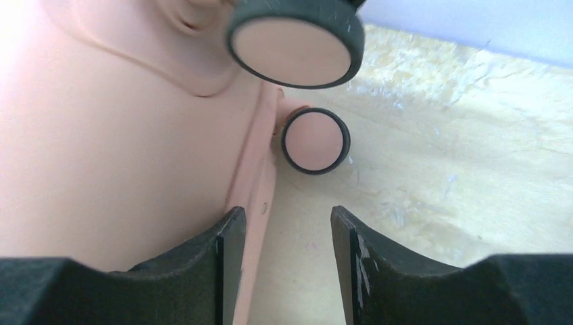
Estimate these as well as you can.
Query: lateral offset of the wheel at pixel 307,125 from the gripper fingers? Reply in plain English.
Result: 17 mm right, approximately.
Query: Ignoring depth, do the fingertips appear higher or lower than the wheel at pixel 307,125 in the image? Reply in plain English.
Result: In the image, the fingertips appear lower than the wheel at pixel 307,125.
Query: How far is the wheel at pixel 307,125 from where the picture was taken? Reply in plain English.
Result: The camera is 280 mm from the wheel at pixel 307,125.
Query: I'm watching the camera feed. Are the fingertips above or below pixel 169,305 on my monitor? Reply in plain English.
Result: In the frame, the fingertips are above pixel 169,305.
